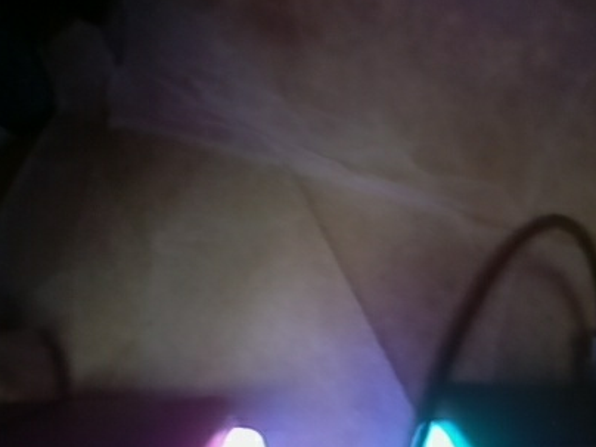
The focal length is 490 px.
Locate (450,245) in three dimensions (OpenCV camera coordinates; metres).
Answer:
(0.023, 0.003, 0.072)

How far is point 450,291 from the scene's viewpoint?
70 mm

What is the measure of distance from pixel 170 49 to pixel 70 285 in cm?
3.7

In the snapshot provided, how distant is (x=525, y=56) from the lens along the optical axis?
0.07 m

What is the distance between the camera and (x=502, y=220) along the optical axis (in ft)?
0.23

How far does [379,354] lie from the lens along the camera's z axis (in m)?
0.07

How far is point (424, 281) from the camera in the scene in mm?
71

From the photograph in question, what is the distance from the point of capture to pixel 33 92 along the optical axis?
0.245ft

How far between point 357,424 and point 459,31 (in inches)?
2.17

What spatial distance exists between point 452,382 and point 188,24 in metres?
0.06

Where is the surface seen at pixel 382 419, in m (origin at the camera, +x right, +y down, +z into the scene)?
(0.012, 0.027, 0.065)

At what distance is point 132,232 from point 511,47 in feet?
0.20

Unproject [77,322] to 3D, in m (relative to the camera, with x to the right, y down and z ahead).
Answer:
(-0.033, 0.014, 0.071)

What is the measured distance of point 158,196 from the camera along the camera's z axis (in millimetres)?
76

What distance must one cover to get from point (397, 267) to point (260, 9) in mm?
41

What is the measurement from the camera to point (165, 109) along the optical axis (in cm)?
7.4

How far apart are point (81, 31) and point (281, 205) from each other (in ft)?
0.12

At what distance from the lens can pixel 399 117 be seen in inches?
2.82
